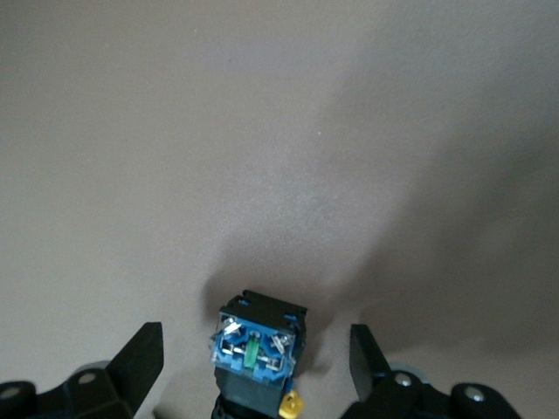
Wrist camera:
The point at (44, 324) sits 21.2 centimetres from the camera.
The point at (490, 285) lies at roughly 13.6 centimetres from the camera.
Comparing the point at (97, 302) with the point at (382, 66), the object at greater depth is the point at (97, 302).
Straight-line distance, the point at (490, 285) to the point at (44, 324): 25.0 centimetres.
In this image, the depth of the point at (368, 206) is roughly 14.7 centimetres.
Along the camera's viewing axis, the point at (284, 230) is 15.9 centimetres out.
